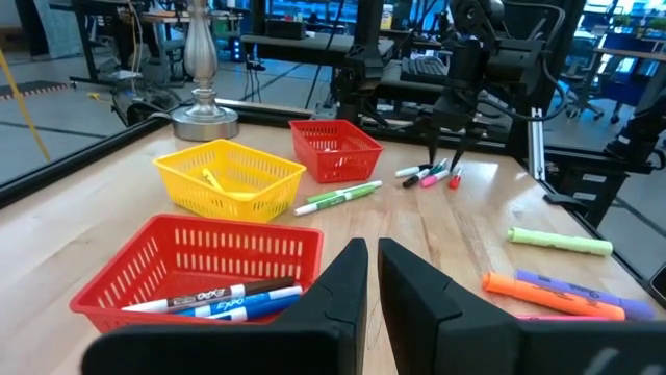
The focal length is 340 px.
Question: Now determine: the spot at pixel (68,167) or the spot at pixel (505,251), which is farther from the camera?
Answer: The spot at pixel (68,167), by depth.

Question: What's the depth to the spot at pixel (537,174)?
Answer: I'd estimate 62.7 centimetres.

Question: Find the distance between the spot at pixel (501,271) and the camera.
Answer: The depth is 37.0 centimetres.

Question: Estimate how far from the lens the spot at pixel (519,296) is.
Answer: About 32.8 centimetres from the camera.

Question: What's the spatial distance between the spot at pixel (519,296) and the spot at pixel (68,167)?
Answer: roughly 59.1 centimetres

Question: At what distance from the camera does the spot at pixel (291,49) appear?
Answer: Looks like 107.9 centimetres.

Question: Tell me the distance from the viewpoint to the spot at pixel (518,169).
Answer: I'd estimate 66.2 centimetres.

